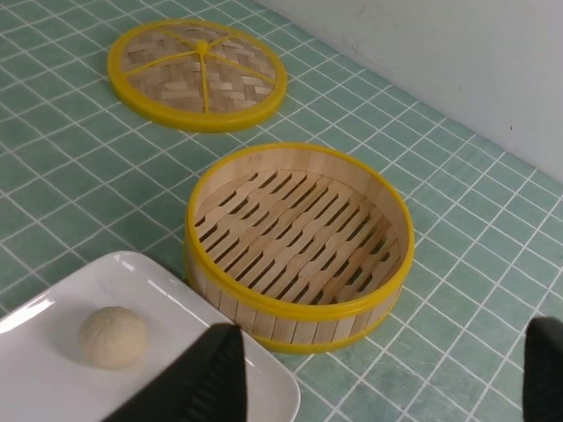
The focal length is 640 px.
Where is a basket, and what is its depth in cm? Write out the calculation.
Position in the image: (299, 227)
Endpoints: (207, 171), (388, 312)
Size in the image = √((388 − 207)² + (312 − 171)²) = 229 px
Actual size ≈ 22.8 cm
Depth = focal length × actual size / size in the image = 640 × 22.8 / 229 = 63.7 cm
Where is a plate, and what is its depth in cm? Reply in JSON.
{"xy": [10, 390], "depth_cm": 50.2}
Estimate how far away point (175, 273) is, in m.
0.62
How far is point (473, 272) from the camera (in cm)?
71.5
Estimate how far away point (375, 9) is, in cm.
91.3
